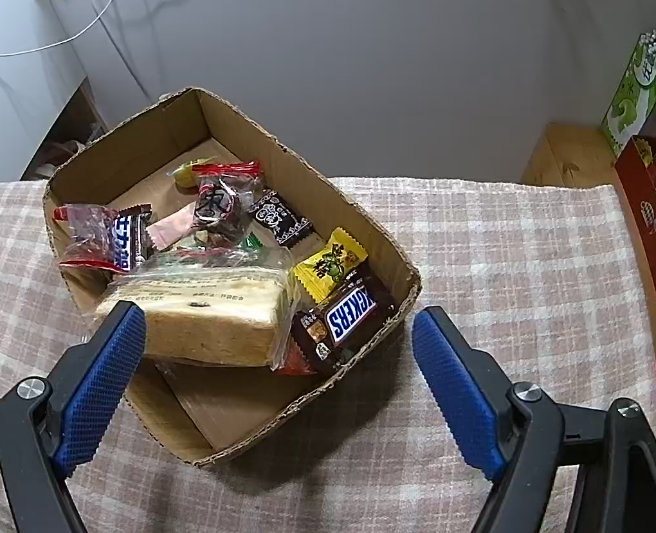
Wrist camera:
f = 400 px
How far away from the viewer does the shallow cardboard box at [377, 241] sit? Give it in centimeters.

24.3

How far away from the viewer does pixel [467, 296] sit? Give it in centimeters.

27.6

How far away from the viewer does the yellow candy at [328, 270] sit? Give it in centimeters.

25.2

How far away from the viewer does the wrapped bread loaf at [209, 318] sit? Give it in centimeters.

19.1

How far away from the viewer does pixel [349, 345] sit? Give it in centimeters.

22.9

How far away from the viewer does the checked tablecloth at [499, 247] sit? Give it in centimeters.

29.2

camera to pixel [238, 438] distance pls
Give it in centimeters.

23.2

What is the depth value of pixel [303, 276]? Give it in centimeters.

25.0

